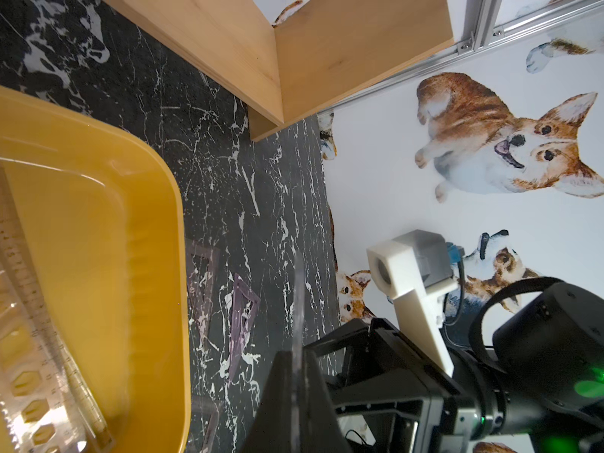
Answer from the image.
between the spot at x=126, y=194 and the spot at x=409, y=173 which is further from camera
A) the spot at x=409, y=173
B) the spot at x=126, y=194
A
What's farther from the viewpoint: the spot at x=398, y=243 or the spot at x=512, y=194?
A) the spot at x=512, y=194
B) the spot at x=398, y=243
A
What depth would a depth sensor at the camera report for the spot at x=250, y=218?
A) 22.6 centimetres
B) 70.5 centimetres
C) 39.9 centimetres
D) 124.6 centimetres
C
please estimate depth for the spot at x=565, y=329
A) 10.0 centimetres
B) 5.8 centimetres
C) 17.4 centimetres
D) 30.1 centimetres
C
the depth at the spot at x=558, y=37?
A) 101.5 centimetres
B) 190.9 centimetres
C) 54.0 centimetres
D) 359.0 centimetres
C
